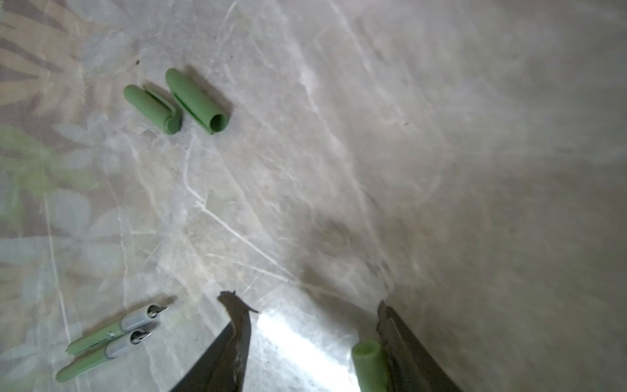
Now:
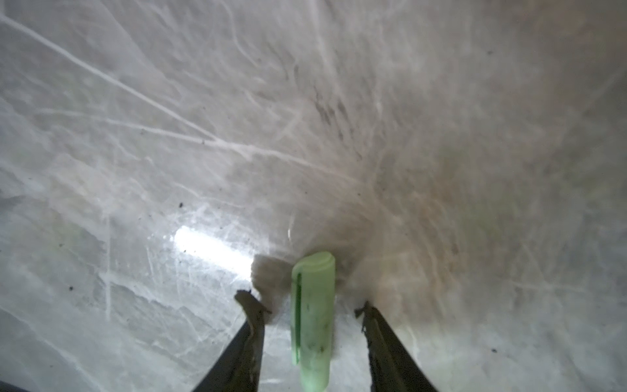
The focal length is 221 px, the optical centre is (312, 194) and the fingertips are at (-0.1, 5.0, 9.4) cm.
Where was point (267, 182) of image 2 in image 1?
[330, 316]
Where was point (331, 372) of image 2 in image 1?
out of view
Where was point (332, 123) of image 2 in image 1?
[378, 276]
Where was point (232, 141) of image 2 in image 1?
[307, 282]
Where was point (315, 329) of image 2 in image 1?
out of view
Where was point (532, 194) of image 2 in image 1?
out of view
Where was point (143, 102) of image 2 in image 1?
[258, 253]
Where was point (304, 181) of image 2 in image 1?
[358, 319]
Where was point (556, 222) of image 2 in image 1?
out of view
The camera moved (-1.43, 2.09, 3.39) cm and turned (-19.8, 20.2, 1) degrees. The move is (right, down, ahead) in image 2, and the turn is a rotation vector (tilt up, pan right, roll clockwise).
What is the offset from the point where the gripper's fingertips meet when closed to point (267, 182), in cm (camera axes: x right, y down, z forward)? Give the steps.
Same point in image 1: (330, 316)
Lens distortion: small, but non-square pixels can throw off triangulation
Estimated depth ≈ 8.3 cm
Right of the camera = (x - centre x) * depth / focal length = (267 - 312) * 8.3 / 221 = -1.7 cm
Down from the camera = (y - centre y) * depth / focal length = (182 - 194) * 8.3 / 221 = -0.5 cm
From the fingertips = (right, down, depth) - fingertips = (-1.7, -0.5, 8.3) - (-0.1, 5.0, 9.4) = (-1.6, -5.5, -1.1) cm
Would closing now pinch that exact spot? no
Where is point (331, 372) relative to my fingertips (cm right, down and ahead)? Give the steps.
Same point in image 1: out of view, so can't triangulate
Estimated depth ≈ 10.6 cm
Right of the camera ≈ 0.9 cm
Down from the camera ≈ 8.0 cm
From the fingertips = (right, down, depth) - fingertips = (0.9, 8.0, 10.6) - (-0.1, 5.0, 9.4) = (1.0, 3.0, 1.2) cm
Would closing now pinch that exact spot? no
